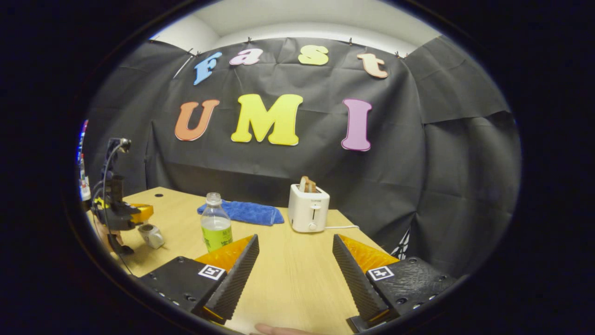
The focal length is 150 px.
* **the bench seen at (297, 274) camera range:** 30 cm.
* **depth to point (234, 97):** 72 cm.
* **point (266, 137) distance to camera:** 72 cm.
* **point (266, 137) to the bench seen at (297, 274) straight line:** 67 cm.
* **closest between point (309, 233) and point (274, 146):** Point (309, 233).
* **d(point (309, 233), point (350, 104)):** 69 cm.
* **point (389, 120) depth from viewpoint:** 61 cm.
